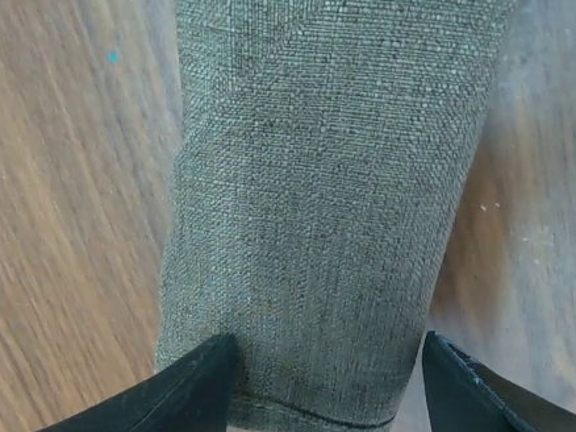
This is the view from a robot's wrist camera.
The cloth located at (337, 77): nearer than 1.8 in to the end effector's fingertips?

No

